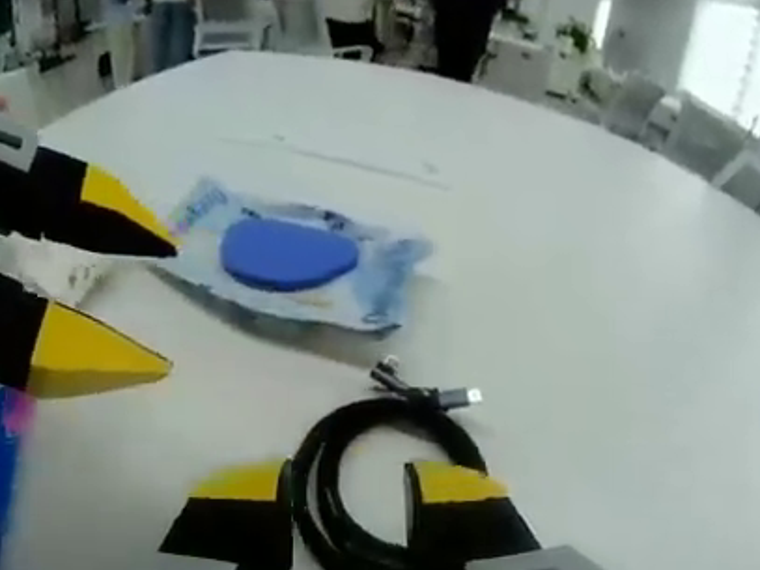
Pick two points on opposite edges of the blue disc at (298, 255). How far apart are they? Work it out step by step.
True span: about 10.2 cm
Edge pixels: (221, 255), (357, 255)
Apparent span = 357 - 221 = 136 px
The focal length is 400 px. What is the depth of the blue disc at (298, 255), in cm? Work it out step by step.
Depth = focal length * true span / apparent span = 400 * 10.2 / 136 = 30.0 cm
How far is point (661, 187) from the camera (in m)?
0.549
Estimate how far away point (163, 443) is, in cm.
18.9
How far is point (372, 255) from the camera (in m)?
0.285
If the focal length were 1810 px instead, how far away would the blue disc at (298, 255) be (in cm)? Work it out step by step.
Depth = focal length * true span / apparent span = 1810 * 10.2 / 136 = 135.8 cm
